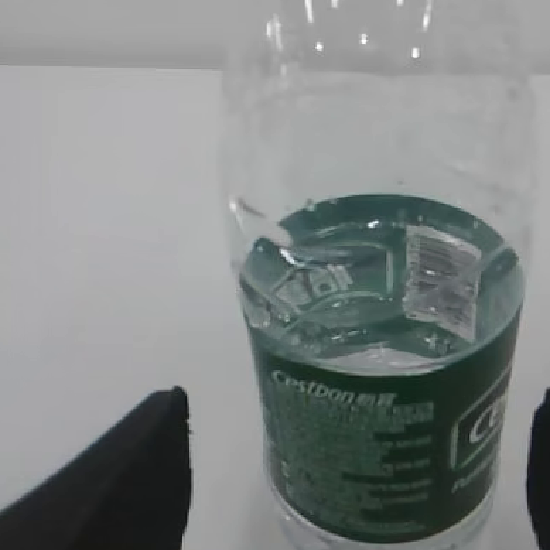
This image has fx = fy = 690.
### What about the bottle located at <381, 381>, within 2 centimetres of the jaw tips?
yes

